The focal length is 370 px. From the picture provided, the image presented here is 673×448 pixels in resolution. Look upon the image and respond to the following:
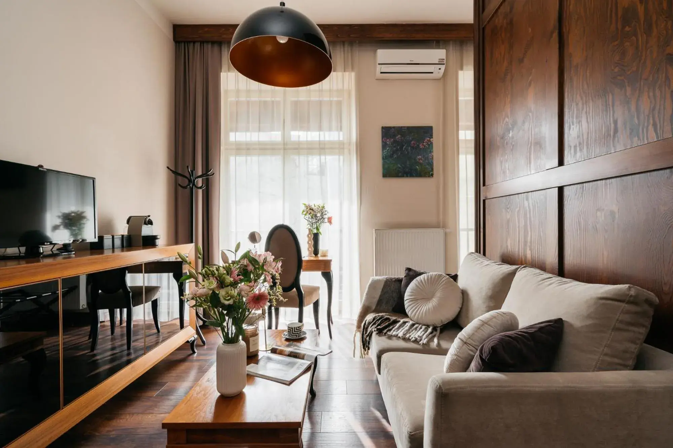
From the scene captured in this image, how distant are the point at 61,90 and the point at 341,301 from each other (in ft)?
9.65

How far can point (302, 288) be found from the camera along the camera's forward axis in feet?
10.6

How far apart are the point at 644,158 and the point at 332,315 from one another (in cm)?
311

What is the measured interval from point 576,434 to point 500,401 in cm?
23

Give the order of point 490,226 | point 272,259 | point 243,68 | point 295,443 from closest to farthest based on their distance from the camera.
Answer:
point 295,443 → point 272,259 → point 243,68 → point 490,226

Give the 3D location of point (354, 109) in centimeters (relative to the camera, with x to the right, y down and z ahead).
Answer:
(19, -124, 394)

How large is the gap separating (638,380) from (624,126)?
90 centimetres

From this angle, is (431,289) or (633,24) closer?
(633,24)

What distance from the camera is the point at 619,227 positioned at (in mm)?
1394

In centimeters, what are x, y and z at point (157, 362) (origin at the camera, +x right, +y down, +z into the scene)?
(-122, 95, 250)

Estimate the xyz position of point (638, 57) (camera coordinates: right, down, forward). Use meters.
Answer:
(1.07, -0.59, 1.29)

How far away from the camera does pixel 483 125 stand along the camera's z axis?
2.60m

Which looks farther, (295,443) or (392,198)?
(392,198)

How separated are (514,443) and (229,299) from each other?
3.25 ft

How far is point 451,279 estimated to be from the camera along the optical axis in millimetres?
2199

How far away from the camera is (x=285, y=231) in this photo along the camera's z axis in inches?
122

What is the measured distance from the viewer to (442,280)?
217cm

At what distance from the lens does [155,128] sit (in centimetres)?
347

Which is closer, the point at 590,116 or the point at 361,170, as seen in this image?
the point at 590,116

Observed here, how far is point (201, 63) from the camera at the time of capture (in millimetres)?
3838

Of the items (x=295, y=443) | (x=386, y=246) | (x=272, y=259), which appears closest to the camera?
(x=295, y=443)

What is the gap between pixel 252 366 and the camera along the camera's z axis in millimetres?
1630

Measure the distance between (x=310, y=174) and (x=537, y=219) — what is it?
95.7 inches
